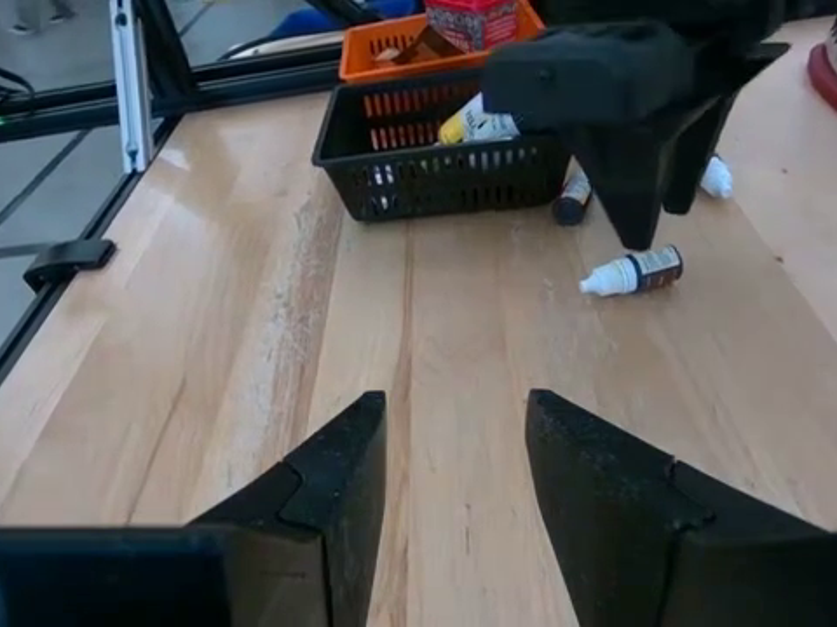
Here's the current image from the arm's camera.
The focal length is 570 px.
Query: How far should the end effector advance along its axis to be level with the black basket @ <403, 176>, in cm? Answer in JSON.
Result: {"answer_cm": 24.8}
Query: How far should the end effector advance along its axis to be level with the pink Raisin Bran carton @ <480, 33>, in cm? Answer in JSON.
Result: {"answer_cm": 35.9}
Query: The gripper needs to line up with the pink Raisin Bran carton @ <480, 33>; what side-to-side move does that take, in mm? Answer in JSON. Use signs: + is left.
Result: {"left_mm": -47}
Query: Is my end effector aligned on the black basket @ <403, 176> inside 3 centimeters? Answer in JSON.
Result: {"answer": true}
